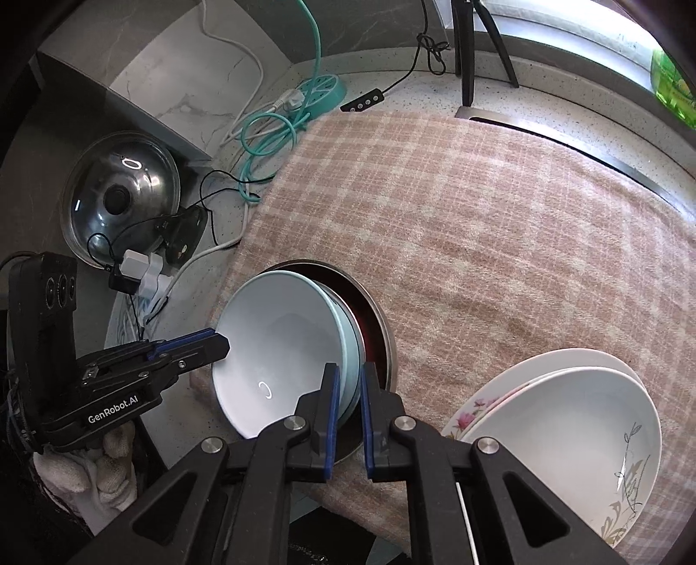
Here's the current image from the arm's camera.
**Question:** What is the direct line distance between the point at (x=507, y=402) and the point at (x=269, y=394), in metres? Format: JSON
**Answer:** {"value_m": 0.148}

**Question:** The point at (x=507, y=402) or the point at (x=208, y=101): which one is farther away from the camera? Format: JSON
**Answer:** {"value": "point at (x=208, y=101)"}

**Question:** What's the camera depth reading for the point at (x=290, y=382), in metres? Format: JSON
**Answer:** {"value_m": 0.167}

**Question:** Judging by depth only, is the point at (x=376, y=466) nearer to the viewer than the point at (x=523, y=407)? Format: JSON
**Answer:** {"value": true}

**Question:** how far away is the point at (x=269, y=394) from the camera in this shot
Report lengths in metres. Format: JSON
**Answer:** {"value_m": 0.168}

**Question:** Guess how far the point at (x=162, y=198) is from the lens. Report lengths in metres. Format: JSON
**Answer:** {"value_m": 0.457}

